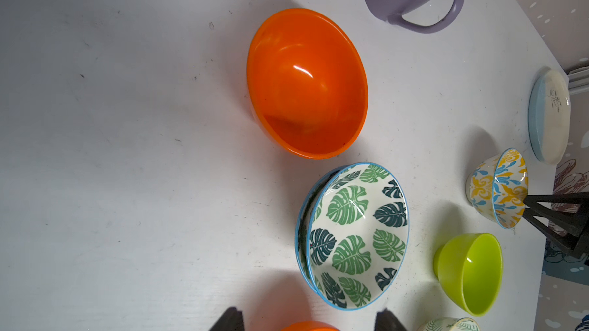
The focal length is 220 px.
Question: Fingertips to the leaf bowl near (358, 236): how far, in mm?
Answer: I estimate 159 mm.

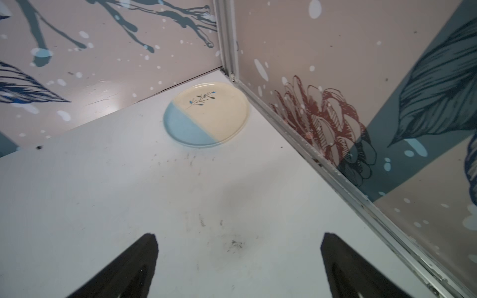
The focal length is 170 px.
Question: Fingertips to the plate near (207, 114): how far, in mm?
Answer: I estimate 340 mm.

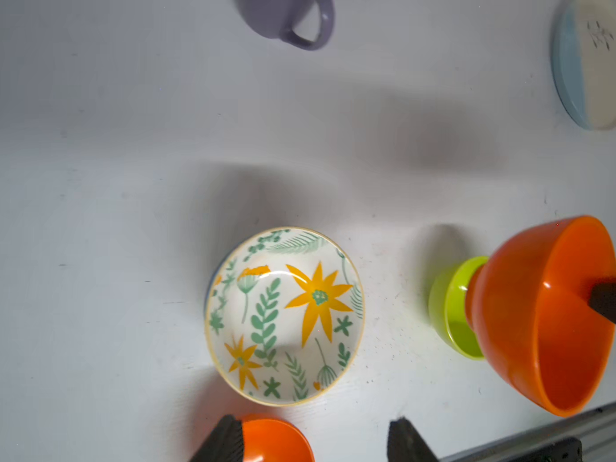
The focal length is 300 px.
Question: Fingertips to the leaf-and-flower bowl near (284, 314): how far, in mm?
Answer: I estimate 171 mm.

